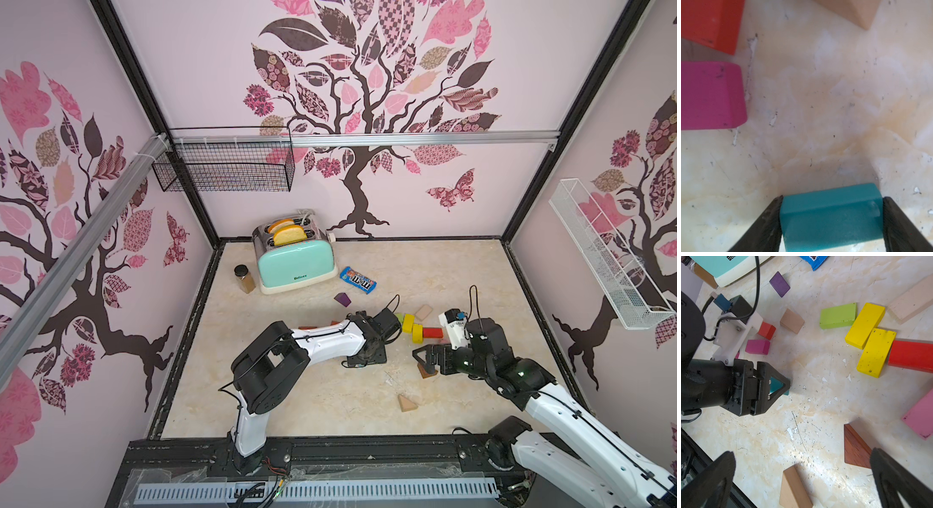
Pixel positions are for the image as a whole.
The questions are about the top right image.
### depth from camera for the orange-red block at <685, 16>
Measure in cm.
6.7 cm.

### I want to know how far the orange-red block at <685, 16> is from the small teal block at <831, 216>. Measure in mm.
111 mm.

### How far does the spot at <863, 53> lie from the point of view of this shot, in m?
0.078 m.

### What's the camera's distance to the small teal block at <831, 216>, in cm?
8.6 cm.

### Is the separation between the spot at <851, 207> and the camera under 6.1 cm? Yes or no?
No.

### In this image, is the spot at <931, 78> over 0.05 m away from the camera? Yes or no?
Yes.

